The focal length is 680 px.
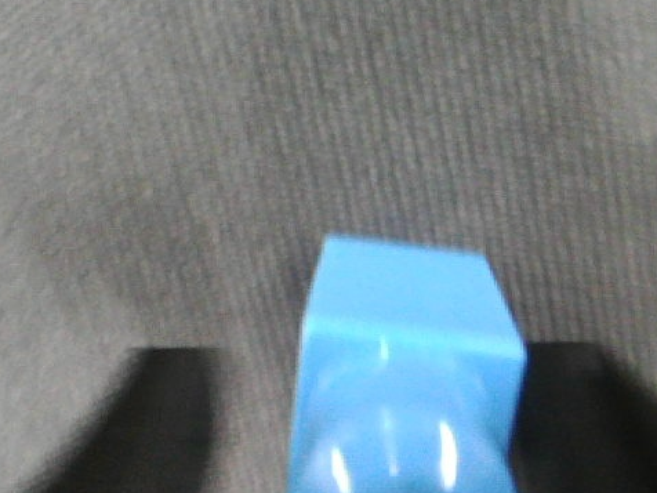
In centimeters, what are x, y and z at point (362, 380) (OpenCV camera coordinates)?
(0.4, 1.7, 8.9)

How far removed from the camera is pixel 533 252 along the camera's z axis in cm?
13.6

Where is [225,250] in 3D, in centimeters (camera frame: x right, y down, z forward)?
(-2.1, 0.1, 14.3)

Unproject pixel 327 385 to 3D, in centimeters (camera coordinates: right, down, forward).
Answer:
(0.0, 1.8, 9.1)

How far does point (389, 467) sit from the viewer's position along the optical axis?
81 mm

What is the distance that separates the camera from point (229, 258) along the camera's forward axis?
0.471 feet

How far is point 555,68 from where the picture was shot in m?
0.12

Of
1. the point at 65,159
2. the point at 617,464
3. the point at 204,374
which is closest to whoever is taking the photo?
the point at 617,464

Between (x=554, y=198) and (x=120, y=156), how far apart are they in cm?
8.7

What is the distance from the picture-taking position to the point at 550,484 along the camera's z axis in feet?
0.31

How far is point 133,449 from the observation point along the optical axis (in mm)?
89

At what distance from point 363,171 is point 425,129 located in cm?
1.5

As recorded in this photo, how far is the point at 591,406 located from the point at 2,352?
12.5cm

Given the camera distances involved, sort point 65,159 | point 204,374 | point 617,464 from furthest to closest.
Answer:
point 65,159 → point 204,374 → point 617,464

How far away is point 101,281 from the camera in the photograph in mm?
149

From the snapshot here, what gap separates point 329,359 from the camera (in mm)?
92

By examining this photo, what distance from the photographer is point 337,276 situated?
105 mm

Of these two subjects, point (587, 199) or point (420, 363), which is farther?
point (587, 199)

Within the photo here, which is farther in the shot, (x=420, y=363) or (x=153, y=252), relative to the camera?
(x=153, y=252)

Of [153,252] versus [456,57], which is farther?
[153,252]

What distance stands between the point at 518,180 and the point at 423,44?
32 mm

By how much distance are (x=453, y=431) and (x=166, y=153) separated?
0.08 meters
